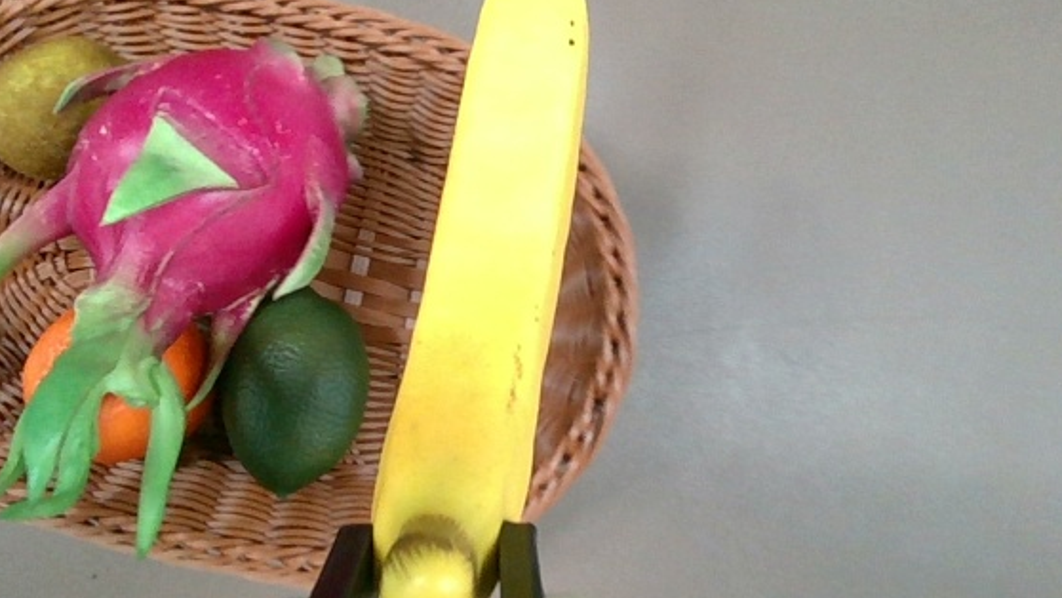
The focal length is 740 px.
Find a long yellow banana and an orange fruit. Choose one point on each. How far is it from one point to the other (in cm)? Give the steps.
Long yellow banana: at (455, 463), depth ≈ 14.9 cm
Orange fruit: at (122, 421), depth ≈ 28.1 cm
Difference across the image ≈ 13.3 cm
Depth difference = 28.1 - 14.9 = 13.2 cm
Distance = sqrt(difference across the image^2 + depth difference^2) = sqrt(13.3^2 + 13.2^2) = 18.7 cm
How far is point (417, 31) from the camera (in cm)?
32.9
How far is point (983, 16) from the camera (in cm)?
41.7
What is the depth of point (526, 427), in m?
0.163
